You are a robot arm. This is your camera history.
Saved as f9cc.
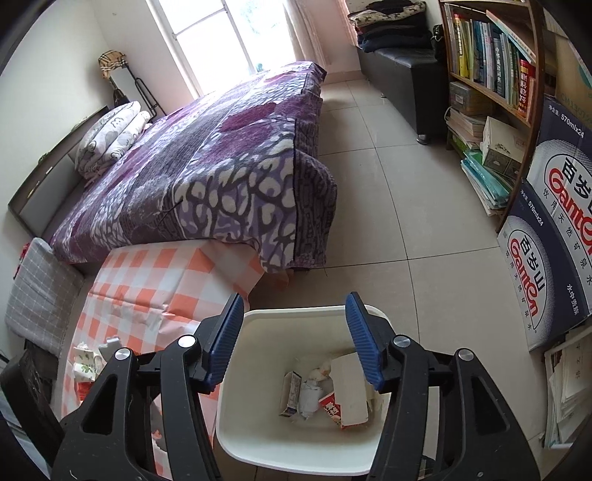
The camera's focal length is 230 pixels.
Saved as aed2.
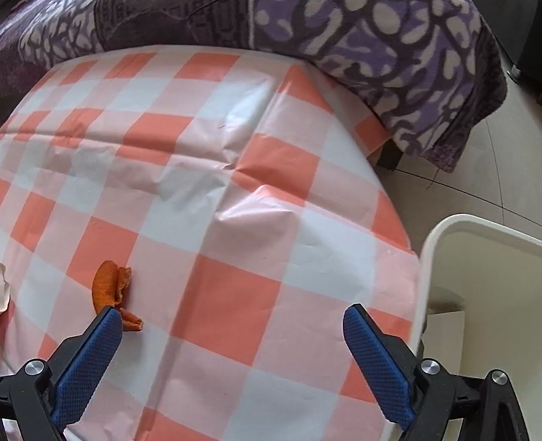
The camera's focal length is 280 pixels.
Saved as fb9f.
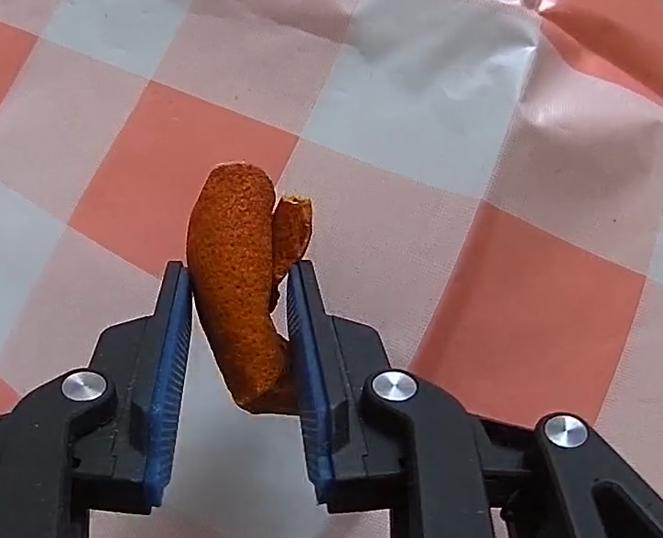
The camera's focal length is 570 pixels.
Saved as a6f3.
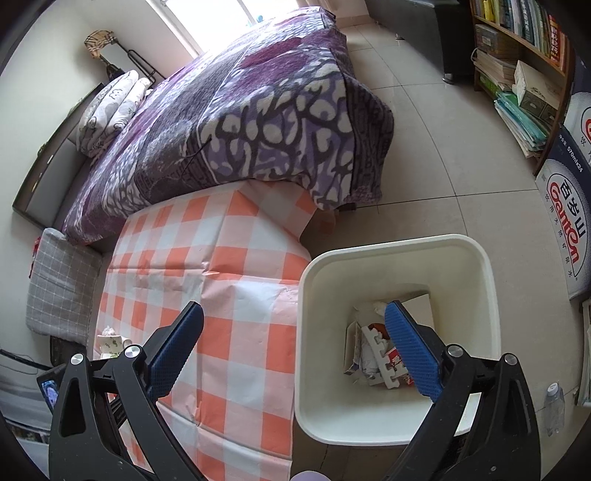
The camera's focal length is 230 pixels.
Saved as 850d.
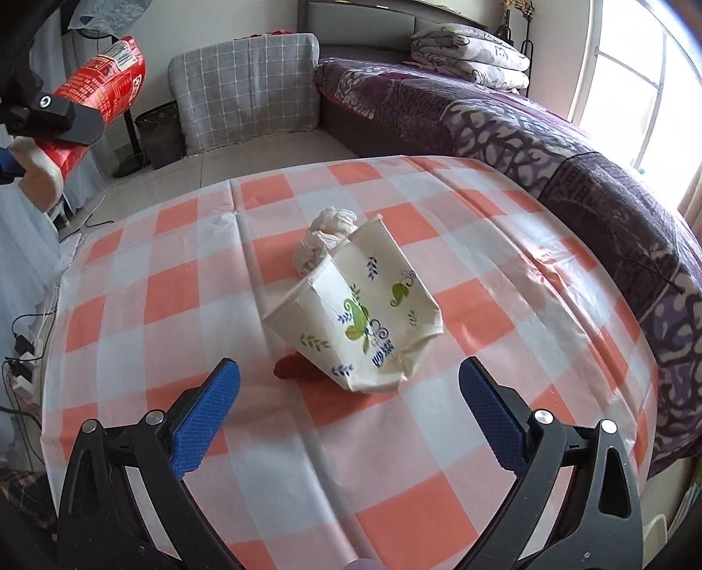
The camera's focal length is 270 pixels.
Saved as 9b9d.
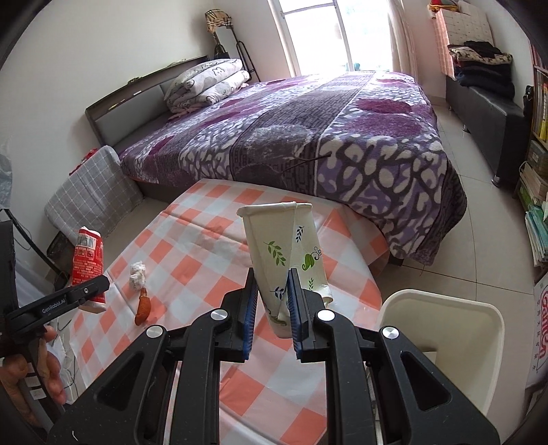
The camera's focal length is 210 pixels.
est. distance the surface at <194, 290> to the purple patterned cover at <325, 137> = 16.3in
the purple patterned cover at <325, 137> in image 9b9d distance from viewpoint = 17.1in
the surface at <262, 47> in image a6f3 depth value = 20.2in
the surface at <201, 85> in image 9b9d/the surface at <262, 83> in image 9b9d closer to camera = the surface at <201, 85> in image 9b9d
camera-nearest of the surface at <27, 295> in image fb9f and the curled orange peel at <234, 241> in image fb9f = the curled orange peel at <234, 241> in image fb9f
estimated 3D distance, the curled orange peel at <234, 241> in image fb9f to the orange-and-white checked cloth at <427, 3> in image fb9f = 4.0in
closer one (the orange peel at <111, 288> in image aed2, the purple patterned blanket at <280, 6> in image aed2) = the orange peel
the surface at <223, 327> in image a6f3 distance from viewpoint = 11.1in
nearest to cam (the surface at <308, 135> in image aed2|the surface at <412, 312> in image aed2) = the surface at <412, 312> in image aed2
